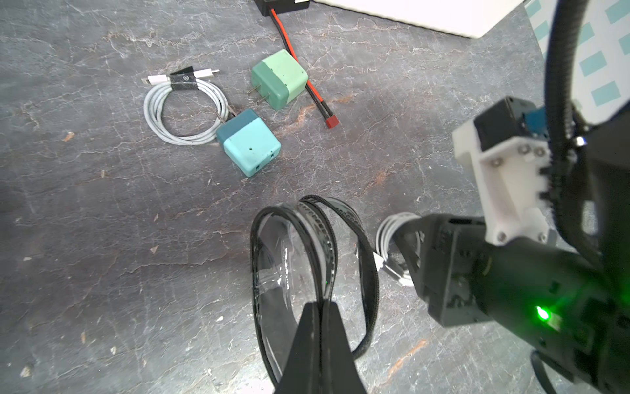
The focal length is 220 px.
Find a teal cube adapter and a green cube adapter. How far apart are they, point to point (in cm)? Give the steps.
Teal cube adapter: pixel (246, 137), depth ≈ 19.7 cm
Green cube adapter: pixel (279, 76), depth ≈ 22.2 cm
Gap across the image ≈ 6.8 cm
Depth gap = 22.2 − 19.7 = 2.5 cm
Straight-line distance = √(gap across the image² + depth gap²) = √(6.8² + 2.5²) = 7.2 cm
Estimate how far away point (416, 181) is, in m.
0.28
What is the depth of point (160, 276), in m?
0.18
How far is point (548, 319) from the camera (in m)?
0.11
